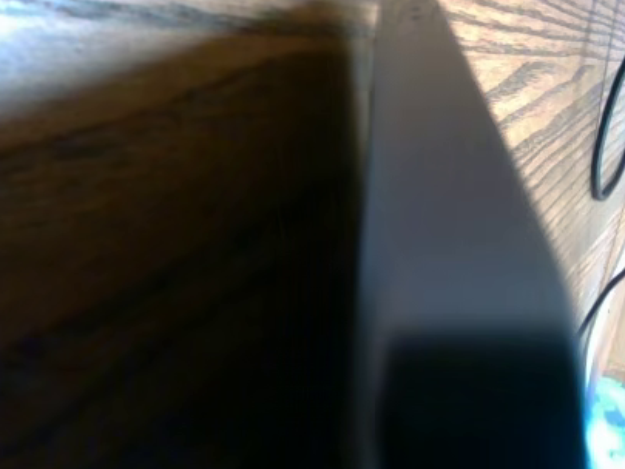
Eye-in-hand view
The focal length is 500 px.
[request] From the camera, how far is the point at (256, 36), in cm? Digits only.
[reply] 6
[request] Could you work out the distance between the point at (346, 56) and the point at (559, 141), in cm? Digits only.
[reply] 14
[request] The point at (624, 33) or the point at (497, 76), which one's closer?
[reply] point at (497, 76)
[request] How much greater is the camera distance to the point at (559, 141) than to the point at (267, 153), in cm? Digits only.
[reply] 12
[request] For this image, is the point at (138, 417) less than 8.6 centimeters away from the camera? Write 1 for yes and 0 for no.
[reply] 1
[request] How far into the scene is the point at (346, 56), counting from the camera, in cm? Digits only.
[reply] 8
